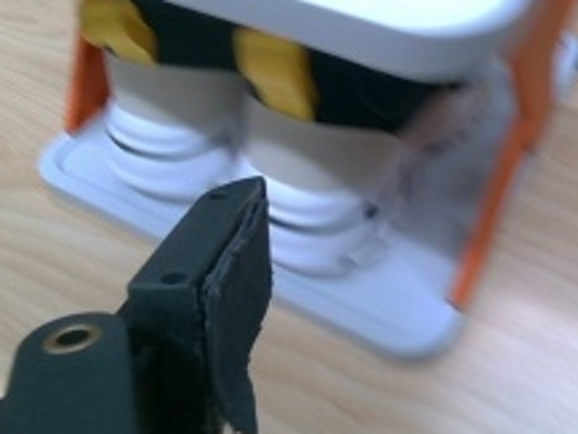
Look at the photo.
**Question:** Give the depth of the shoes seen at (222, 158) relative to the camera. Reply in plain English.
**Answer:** Seen from the camera, the shoes seen at (222, 158) lies at a depth of 304 mm.

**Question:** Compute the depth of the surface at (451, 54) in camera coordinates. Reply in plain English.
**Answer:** From the lens, the surface at (451, 54) is about 138 mm away.

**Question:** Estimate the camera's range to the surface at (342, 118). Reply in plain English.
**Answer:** From the lens, the surface at (342, 118) is about 226 mm away.

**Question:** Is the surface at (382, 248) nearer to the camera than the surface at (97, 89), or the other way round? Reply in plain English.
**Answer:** Between the surface at (97, 89) and the surface at (382, 248), the one more in the foreground is the surface at (382, 248).

